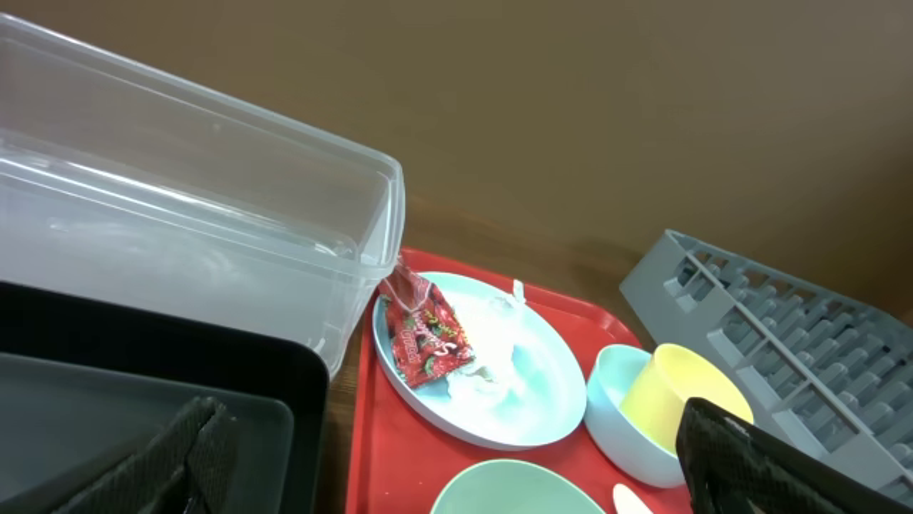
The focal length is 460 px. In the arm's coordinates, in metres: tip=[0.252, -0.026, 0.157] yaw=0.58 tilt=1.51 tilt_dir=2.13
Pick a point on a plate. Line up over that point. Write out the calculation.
Plate: at (542, 393)
Going straight down, the gripper lands: below the image
Error right in the image ≈ 0.147 m
Error up in the image ≈ 0.208 m
Image right, in the arm's axes = (cos(yaw), sin(yaw)) = (cos(0.58), sin(0.58)) = (0.836, 0.548)
Image up, in the arm's axes = (-sin(yaw), cos(yaw)) = (-0.548, 0.836)
Move = error right * image right + error up * image up = 0.147 * (0.836, 0.548) + 0.208 * (-0.548, 0.836) = (0.009, 0.254) m
Target = tip + move = (0.252, -0.026) + (0.009, 0.254) = (0.261, 0.228) m
Distance to move = sqrt(0.009^2 + 0.254^2) = 0.254 m
Lined up already (within 0.02 m)? 0.254 >= 0.02, so no
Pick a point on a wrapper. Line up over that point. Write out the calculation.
Wrapper: at (427, 336)
Going straight down, the gripper lands: below the image
Error right in the image ≈ 0.037 m
Error up in the image ≈ 0.206 m
Image right, in the arm's axes = (cos(yaw), sin(yaw)) = (cos(0.58), sin(0.58)) = (0.836, 0.548)
Image up, in the arm's axes = (-sin(yaw), cos(yaw)) = (-0.548, 0.836)
Move = error right * image right + error up * image up = 0.037 * (0.836, 0.548) + 0.206 * (-0.548, 0.836) = (-0.082, 0.192) m
Target = tip + move = (0.252, -0.026) + (-0.082, 0.192) = (0.170, 0.166) m
Distance to move = sqrt((-0.082)^2 + 0.192^2) = 0.209 m
Lined up already (within 0.02 m)? 0.209 >= 0.02, so no
